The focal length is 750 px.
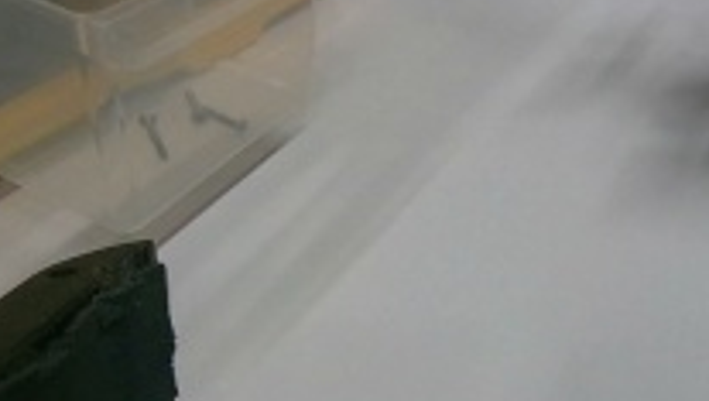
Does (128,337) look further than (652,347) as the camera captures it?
No

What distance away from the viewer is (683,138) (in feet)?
1.215

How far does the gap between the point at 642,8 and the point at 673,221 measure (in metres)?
0.223

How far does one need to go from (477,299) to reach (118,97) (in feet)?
0.465

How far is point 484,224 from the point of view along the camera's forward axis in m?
0.312

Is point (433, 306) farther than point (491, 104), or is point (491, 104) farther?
point (491, 104)

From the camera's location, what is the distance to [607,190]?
13.22 inches

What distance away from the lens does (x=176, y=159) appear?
26.4 centimetres

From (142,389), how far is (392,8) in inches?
15.84

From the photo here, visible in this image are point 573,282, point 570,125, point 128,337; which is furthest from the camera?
point 570,125

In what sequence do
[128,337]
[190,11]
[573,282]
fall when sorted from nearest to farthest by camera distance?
[128,337], [190,11], [573,282]

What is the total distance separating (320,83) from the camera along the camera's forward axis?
0.389 m

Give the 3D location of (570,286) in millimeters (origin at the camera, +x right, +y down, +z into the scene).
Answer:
(86, 34, 286)

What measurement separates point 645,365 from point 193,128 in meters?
0.181

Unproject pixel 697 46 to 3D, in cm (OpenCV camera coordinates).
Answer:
(21.7, -9.8, 45.2)

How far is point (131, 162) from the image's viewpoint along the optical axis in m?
0.246

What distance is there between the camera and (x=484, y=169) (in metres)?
0.341

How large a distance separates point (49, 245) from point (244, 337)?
0.086 m

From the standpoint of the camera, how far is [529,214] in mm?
319

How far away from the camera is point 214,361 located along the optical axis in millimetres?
252

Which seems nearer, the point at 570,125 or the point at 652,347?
the point at 652,347

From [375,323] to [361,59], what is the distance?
0.189 metres

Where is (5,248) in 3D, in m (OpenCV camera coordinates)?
(-0.125, 0.018, 0.288)
